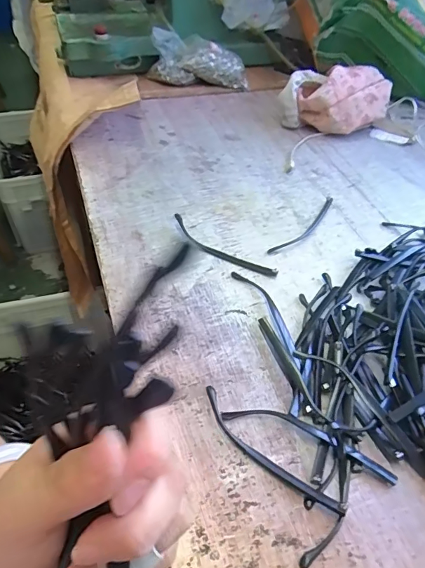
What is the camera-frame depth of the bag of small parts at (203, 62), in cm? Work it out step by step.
Opposite edges: (153, 64), (247, 86)
Real size across the line of sight ≈ 17.1 cm
Apparent size = √((247 − 153)² + (86 − 64)²) = 97 px
Focal length ≈ 430 px
Distance from the camera = focal length × real size / apparent size = 430 × 17.1 / 97 = 75.8 cm
